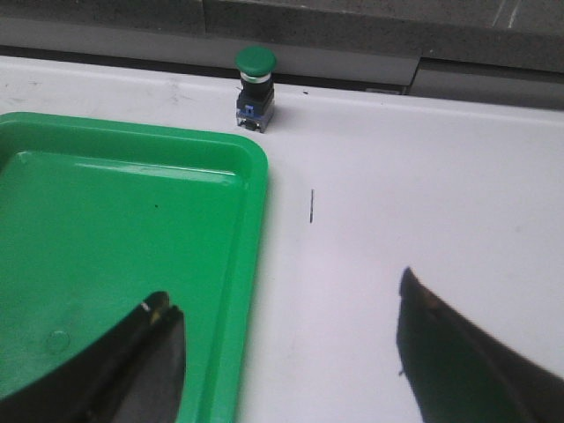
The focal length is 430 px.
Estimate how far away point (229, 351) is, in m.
0.282
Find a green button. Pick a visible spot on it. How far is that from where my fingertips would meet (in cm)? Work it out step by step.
Where the fingertips would meet: at (290, 320), depth ≈ 11.7 cm
Green button: at (256, 61), depth ≈ 39.7 cm
Forward = object depth − fingertip depth = 39.7 − 11.7 = 28.0 cm
Right of the fingertips ≈ -2.4 cm
Down from the fingertips ≈ -16.0 cm
Straight-line distance = √(forward² + right² + down²) = √(28.0² + (-2.4)² + (-16.0)²) = 32.3 cm
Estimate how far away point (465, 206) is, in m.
0.403
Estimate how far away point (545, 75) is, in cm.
46.4
